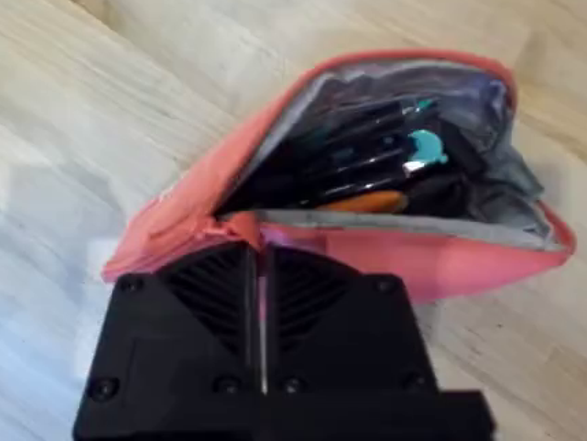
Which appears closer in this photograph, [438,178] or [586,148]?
[438,178]

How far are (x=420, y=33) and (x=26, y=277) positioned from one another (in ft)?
0.95

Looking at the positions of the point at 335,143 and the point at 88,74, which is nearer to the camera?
the point at 335,143

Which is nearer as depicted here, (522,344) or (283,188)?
(283,188)

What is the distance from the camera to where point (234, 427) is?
3.72 inches

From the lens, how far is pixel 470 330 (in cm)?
30.7

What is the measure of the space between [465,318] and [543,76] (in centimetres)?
14.7

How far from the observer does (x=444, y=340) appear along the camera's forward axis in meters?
0.31

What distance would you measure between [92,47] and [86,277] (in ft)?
0.48

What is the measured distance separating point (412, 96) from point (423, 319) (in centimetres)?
13.5

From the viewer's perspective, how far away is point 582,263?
302 mm

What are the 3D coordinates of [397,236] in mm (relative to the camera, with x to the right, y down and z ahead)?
(41, 6, 205)

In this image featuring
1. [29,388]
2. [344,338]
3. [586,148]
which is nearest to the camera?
[344,338]

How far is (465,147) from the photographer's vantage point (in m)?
0.26

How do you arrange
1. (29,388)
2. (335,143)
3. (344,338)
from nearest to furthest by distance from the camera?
1. (344,338)
2. (335,143)
3. (29,388)

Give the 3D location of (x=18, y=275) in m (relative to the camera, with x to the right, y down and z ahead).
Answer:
(-0.181, 0.037, 0.317)

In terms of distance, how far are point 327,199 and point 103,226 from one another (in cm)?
14.7

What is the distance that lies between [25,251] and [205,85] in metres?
0.16

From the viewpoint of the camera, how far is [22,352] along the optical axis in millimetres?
320

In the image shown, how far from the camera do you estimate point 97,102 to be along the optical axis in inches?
12.05

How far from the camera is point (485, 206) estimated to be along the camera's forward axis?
0.895ft

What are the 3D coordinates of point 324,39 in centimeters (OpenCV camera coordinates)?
(1.8, -10.8, 29.8)

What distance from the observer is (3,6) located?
0.996 feet
